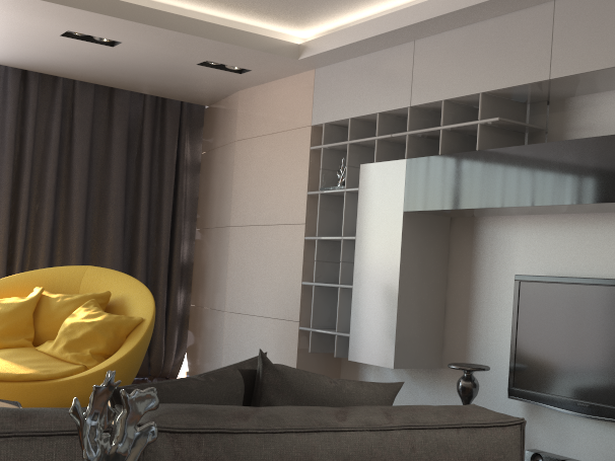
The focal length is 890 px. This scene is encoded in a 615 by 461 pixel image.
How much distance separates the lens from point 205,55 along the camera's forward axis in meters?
6.30

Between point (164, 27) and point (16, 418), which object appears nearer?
point (16, 418)

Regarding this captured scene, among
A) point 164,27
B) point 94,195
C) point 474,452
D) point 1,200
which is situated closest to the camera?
point 474,452

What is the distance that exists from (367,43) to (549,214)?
5.30 feet

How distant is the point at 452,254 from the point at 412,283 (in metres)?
0.34

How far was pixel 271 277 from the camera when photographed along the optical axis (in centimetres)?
672

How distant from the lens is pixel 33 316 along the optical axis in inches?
232

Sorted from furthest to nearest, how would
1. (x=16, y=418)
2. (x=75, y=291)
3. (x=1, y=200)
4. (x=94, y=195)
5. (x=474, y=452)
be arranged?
(x=94, y=195) > (x=1, y=200) > (x=75, y=291) > (x=474, y=452) > (x=16, y=418)

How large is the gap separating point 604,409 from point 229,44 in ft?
10.9

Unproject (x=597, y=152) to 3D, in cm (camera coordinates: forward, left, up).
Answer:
(416, -137, 37)

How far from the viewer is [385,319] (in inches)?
215

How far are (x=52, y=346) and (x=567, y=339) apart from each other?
3.05 metres

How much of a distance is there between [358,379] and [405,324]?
3.46 feet

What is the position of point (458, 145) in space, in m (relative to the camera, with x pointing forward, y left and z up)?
(5.22, -0.89, 0.50)

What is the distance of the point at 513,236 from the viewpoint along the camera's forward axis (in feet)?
16.8

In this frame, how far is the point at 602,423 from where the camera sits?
175 inches

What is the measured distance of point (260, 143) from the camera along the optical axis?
23.1 feet

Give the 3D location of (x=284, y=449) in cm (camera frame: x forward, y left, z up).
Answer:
(207, 5, -51)

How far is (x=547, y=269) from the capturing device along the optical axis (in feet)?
16.0

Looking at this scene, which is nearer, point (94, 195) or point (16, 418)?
point (16, 418)

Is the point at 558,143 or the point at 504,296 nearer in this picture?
the point at 558,143

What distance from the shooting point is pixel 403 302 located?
5404 mm

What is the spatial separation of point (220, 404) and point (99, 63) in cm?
494
